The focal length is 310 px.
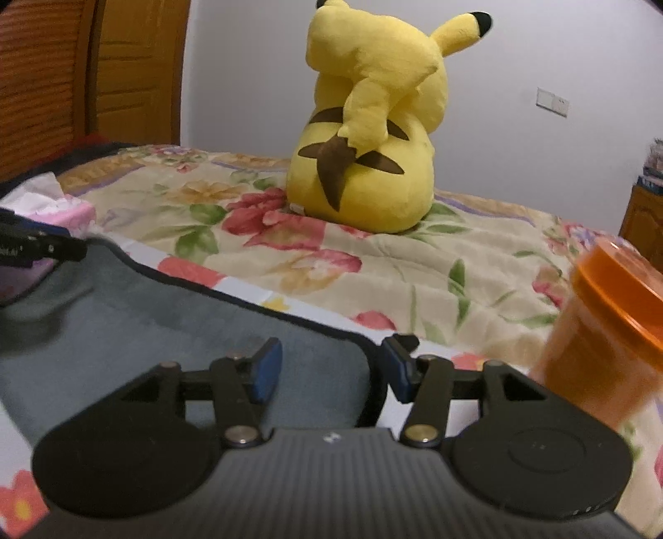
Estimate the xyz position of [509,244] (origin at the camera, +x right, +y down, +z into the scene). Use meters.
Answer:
(0.307, -0.049, 0.471)

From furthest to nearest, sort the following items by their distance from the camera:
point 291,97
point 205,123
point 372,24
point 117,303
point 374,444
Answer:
1. point 205,123
2. point 291,97
3. point 372,24
4. point 117,303
5. point 374,444

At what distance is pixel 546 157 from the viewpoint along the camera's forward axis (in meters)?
1.09

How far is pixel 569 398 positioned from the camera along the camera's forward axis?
0.316 feet

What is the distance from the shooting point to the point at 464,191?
131.5 centimetres

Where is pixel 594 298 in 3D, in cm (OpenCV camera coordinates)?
(9.9, 1.0, 8.5)

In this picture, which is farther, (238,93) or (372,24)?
(238,93)

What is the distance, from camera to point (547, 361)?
4.53 inches

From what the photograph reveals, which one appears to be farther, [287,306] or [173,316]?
[287,306]

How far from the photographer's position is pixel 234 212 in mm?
446

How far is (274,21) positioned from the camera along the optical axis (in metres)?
1.15

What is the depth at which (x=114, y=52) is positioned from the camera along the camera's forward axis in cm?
88.9

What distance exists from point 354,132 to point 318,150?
0.221ft

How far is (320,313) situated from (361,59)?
316 millimetres

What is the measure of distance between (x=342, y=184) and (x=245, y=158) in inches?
18.23

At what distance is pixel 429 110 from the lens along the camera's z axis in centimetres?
41.7

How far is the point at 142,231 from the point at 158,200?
0.13m

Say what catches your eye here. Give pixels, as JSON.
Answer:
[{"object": "orange lidded jar", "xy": [605, 336]}]
